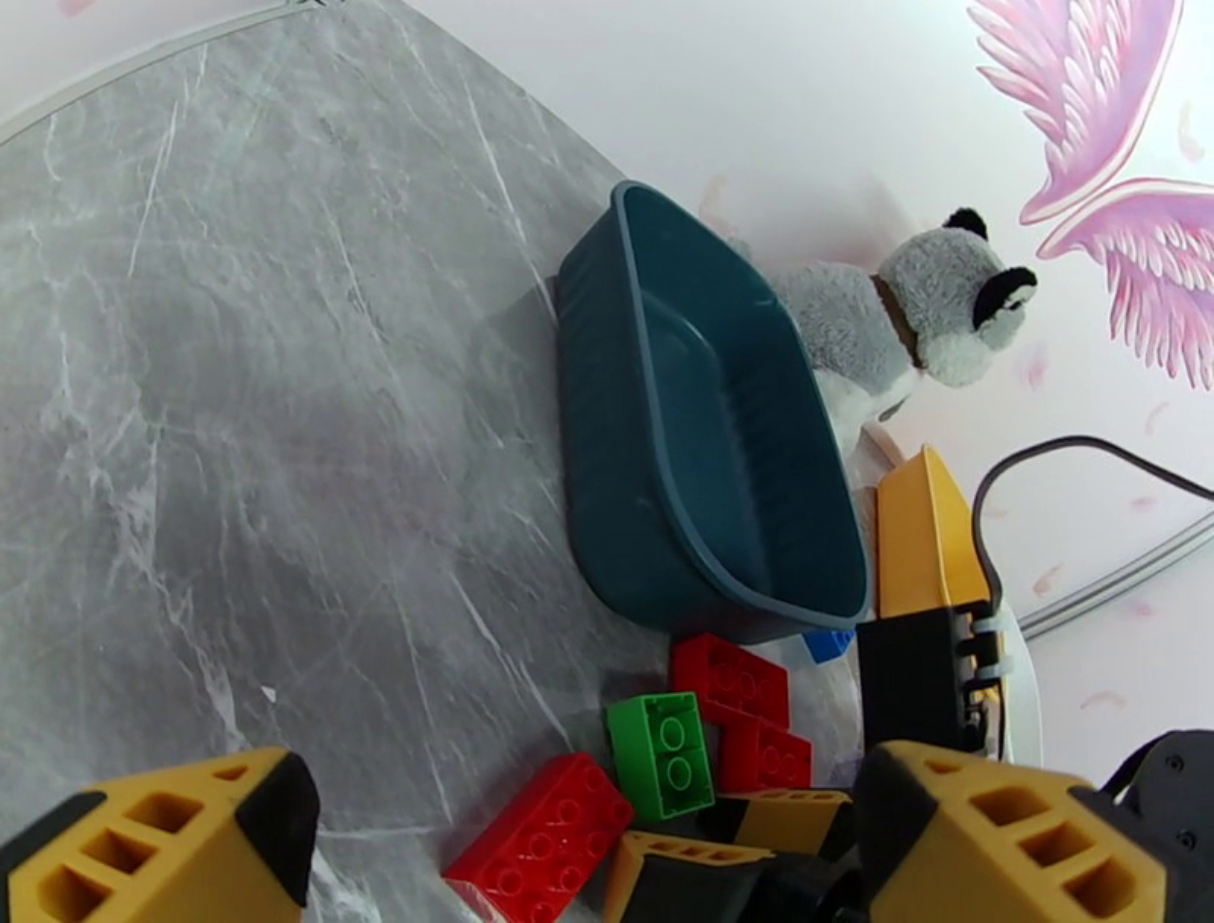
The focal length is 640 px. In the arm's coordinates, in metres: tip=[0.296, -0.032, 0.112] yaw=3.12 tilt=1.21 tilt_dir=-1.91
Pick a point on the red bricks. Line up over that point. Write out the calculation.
Red bricks: at (727, 679)
Going straight down, the gripper lands at: (353, 805)
Error right in the image ≈ 0.152 m
Error up in the image ≈ 0.068 m
Image right, in the arm's axes = (cos(yaw), sin(yaw)) = (cos(3.12), sin(3.12)) = (-1.000, 0.022)
Image up, in the arm's axes = (-sin(yaw), cos(yaw)) = (-0.022, -1.000)
Move = error right × image right + error up × image up = 0.152 × (-1.000, 0.022) + 0.068 × (-0.022, -1.000) = (-0.153, -0.065) m
Target = tip + move = (0.296, -0.032) + (-0.153, -0.065) = (0.143, -0.097) m
Length of the move = √((-0.153)² + (-0.065)²) = 0.166 m
Lined up already (within 0.02 m)? 0.166 ≥ 0.02, so no
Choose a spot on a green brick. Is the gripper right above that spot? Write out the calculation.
Green brick: at (663, 753)
Going straight down, the gripper lands at: (353, 805)
Error right in the image ≈ 0.114 m
Error up in the image ≈ 0.032 m
Image right, in the arm's axes = (cos(yaw), sin(yaw)) = (cos(3.12), sin(3.12)) = (-1.000, 0.022)
Image up, in the arm's axes = (-sin(yaw), cos(yaw)) = (-0.022, -1.000)
Move = error right × image right + error up × image up = 0.114 × (-1.000, 0.022) + 0.032 × (-0.022, -1.000) = (-0.115, -0.029) m
Target = tip + move = (0.296, -0.032) + (-0.115, -0.029) = (0.181, -0.061) m
Length of the move = √((-0.115)² + (-0.029)²) = 0.119 m
Lined up (within 0.02 m)? 0.119 ≥ 0.02, so no
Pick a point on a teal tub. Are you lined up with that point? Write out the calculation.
Teal tub: at (698, 454)
Going straight down, the gripper lands at: (353, 805)
Error right in the image ≈ 0.167 m
Error up in the image ≈ 0.206 m
Image right, in the arm's axes = (cos(yaw), sin(yaw)) = (cos(3.12), sin(3.12)) = (-1.000, 0.022)
Image up, in the arm's axes = (-sin(yaw), cos(yaw)) = (-0.022, -1.000)
Move = error right × image right + error up × image up = 0.167 × (-1.000, 0.022) + 0.206 × (-0.022, -1.000) = (-0.172, -0.202) m
Target = tip + move = (0.296, -0.032) + (-0.172, -0.202) = (0.124, -0.234) m
Length of the move = √((-0.172)² + (-0.202)²) = 0.265 m
Lined up (within 0.02 m)? 0.265 ≥ 0.02, so no
